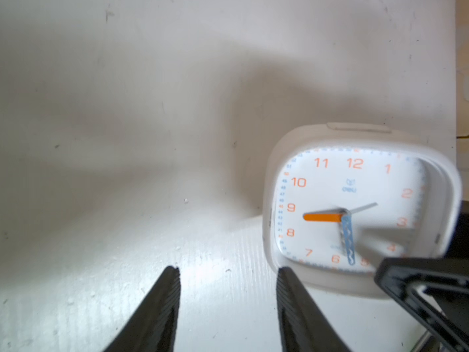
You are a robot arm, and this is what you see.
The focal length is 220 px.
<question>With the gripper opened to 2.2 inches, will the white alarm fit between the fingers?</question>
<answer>No.</answer>
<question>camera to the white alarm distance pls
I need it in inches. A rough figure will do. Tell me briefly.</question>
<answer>Roughly 5 inches.</answer>
